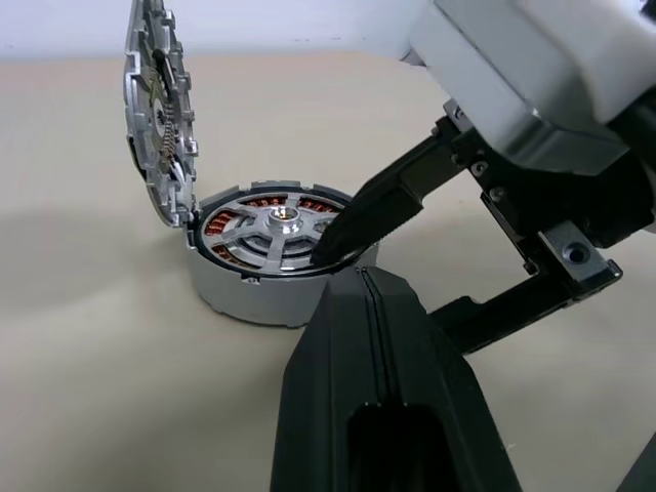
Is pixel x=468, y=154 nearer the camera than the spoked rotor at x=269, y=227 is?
Yes
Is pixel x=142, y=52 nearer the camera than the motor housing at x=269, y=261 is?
Yes
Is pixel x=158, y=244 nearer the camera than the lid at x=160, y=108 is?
No
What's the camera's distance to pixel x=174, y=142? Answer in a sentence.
Seen from the camera, pixel x=174, y=142 lies at a depth of 17.3 cm.
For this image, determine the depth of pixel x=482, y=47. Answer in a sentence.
Relative to the camera, pixel x=482, y=47 sits at a depth of 6.5 cm.
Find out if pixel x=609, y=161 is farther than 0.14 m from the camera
No
